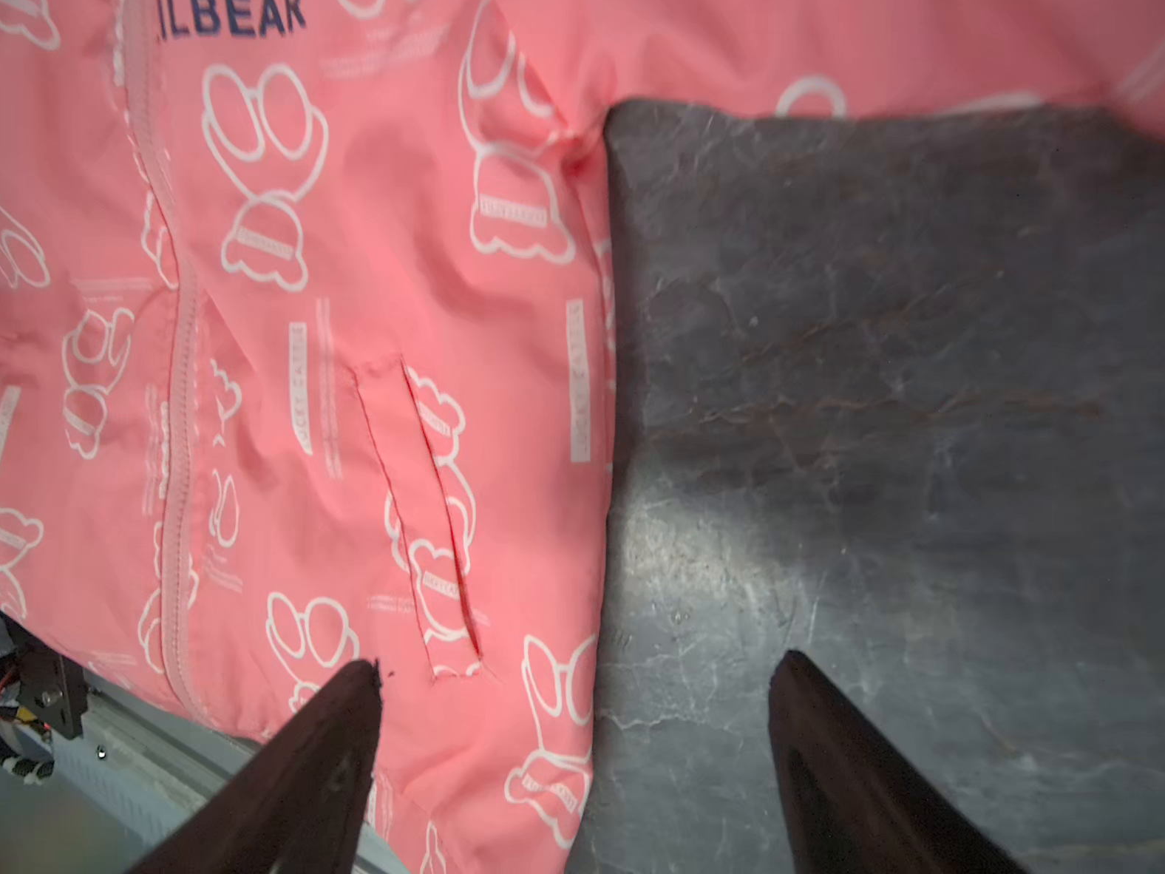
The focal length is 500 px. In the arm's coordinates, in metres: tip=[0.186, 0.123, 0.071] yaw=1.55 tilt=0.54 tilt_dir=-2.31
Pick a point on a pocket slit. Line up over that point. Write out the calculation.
Pocket slit: at (418, 517)
Spot straight below the gripper: (657, 572)
Offset right in the picture ~ -0.073 m
Offset up in the picture ~ 0.013 m
Picture right, in the arm's axes = (cos(yaw), sin(yaw)) = (cos(1.55), sin(1.55)) = (0.021, 1.000)
Picture up, in the arm's axes = (-sin(yaw), cos(yaw)) = (-1.000, 0.021)
Move = offset right * picture right + offset up * picture up = -0.073 * (0.021, 1.000) + 0.013 * (-1.000, 0.021) = (-0.015, -0.073) m
New position = tip + move = (0.186, 0.123) + (-0.015, -0.073) = (0.171, 0.050) m
Distance to move = sqrt((-0.015)**2 + (-0.073)**2) = 0.075 m
Lined up to begin with (within 0.02 m)? 0.075 >= 0.02, so no
